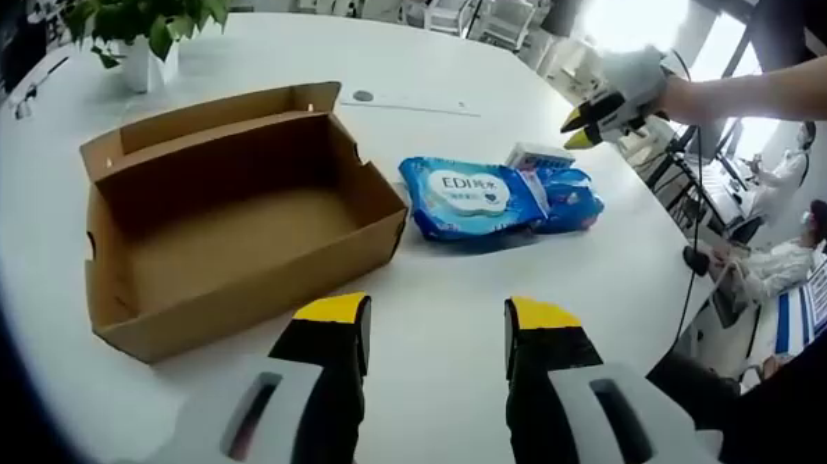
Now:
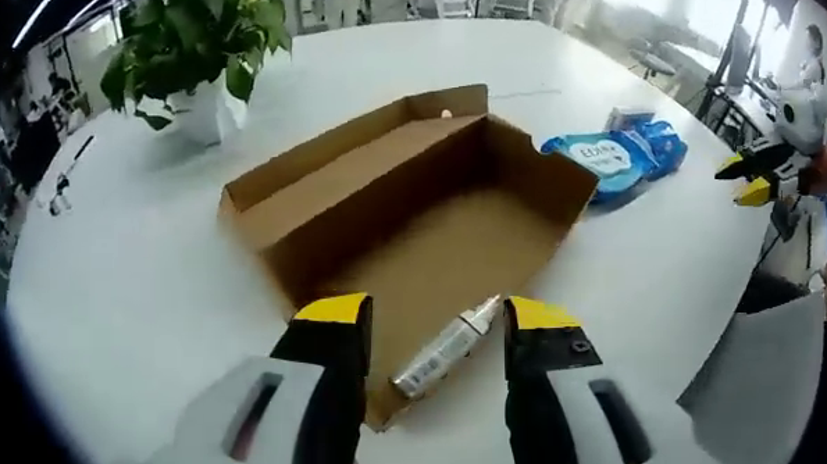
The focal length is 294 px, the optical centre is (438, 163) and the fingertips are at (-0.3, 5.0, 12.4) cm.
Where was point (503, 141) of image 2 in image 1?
[339, 144]
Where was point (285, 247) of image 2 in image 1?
[121, 187]
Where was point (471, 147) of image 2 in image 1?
[313, 145]
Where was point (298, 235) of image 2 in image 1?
[130, 178]
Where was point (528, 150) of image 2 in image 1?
[353, 158]
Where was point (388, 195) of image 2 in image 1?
[217, 167]
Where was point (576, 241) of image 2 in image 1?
[393, 272]
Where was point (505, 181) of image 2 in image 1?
[341, 188]
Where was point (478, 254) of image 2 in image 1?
[273, 249]
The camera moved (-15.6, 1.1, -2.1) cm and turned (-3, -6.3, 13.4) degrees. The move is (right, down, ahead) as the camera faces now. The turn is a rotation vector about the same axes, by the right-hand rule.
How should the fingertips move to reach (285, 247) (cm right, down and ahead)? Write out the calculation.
Same point in image 1: (121, 187)
Lens distortion: too large to triangulate
Depth by eye ~ 20.7 cm
Right of the camera ~ -12.4 cm
Down from the camera ~ 6.8 cm
Offset = (right, down, depth) - fingertips = (-12.4, 6.8, 20.7) - (-0.3, 5.0, 12.4) = (-12.1, 1.8, 8.3) cm
If I closed now, would that point be between the fingertips? no
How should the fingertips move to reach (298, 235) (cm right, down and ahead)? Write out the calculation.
Same point in image 1: (130, 178)
Lens distortion: too large to triangulate
Depth by eye ~ 21.3 cm
Right of the camera ~ -11.4 cm
Down from the camera ~ 5.8 cm
Offset = (right, down, depth) - fingertips = (-11.4, 5.8, 21.3) - (-0.3, 5.0, 12.4) = (-11.1, 0.8, 8.9) cm
If I closed now, would that point be between the fingertips? no
